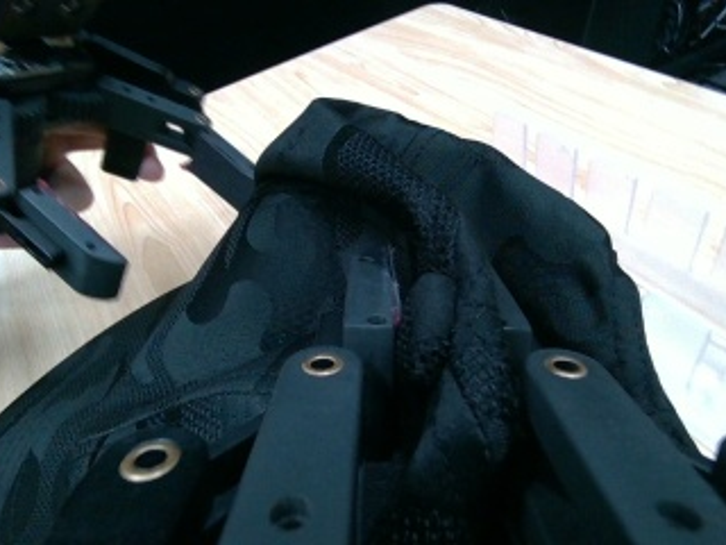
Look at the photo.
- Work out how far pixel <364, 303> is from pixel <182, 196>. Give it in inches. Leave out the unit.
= 14.4
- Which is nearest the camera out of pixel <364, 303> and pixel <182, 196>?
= pixel <364, 303>
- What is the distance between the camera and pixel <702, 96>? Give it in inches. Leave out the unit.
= 16.2
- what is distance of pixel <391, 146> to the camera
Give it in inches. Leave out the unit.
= 4.6
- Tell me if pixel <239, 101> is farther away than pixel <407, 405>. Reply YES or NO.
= YES
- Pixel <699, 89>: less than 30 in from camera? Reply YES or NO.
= YES
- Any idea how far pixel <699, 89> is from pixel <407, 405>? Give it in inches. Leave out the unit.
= 18.8
